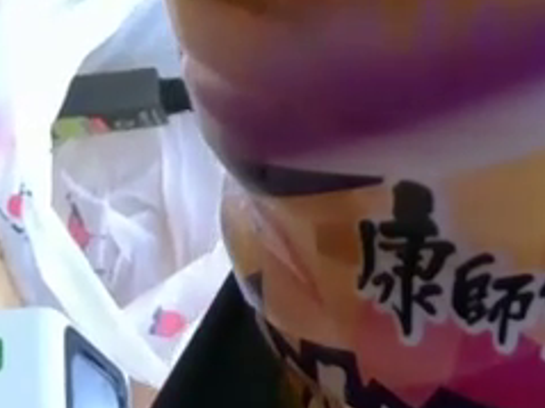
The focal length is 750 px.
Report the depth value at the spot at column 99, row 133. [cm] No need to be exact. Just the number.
67

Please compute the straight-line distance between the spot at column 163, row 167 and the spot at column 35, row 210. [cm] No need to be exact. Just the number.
27

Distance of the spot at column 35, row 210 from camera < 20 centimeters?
no

